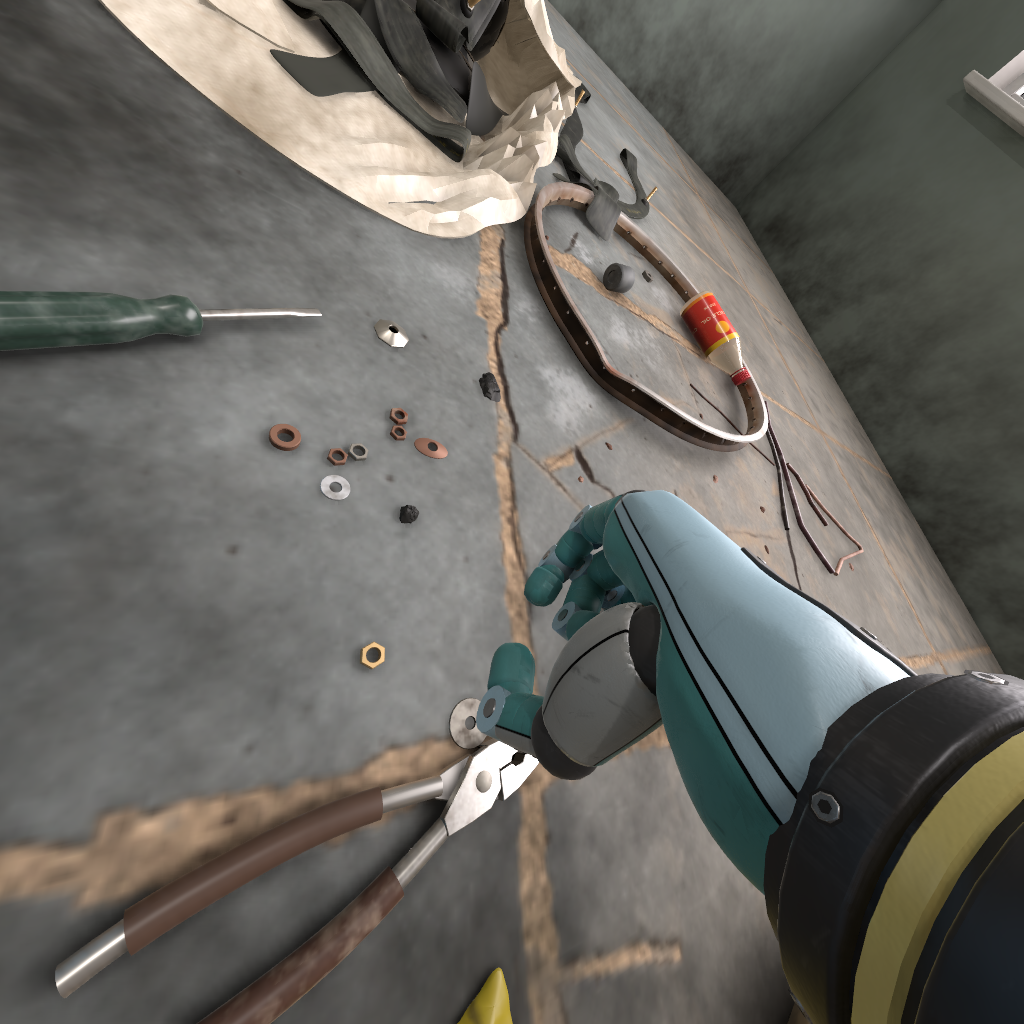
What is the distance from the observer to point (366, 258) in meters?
0.340

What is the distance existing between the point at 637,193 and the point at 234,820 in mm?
1300

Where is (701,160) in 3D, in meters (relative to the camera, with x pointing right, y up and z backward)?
(0.929, 1.724, -1.894)

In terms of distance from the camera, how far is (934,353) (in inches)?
53.66

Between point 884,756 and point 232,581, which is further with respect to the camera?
point 232,581

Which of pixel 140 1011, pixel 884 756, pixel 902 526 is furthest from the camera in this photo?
pixel 902 526

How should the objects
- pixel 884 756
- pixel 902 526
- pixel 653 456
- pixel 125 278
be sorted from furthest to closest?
pixel 902 526
pixel 653 456
pixel 125 278
pixel 884 756

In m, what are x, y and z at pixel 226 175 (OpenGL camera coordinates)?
(-0.216, 0.254, -0.292)

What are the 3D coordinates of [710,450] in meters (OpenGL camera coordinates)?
(0.304, 0.094, -0.592)

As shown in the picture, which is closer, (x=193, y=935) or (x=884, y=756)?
(x=884, y=756)

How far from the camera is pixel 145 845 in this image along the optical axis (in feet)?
0.479

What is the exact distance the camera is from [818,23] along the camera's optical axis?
152.0 centimetres

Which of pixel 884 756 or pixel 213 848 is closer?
pixel 884 756

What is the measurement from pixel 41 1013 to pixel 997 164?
2.526m

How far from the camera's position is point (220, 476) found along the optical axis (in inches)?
8.24

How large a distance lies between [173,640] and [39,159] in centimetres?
29.1

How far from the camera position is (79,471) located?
0.178 metres

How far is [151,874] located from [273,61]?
627 mm

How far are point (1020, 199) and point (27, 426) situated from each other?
2.364 metres

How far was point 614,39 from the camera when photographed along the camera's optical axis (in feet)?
4.941

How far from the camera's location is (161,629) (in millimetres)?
172

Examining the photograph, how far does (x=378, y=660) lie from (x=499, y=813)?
112mm

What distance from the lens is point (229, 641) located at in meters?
0.184
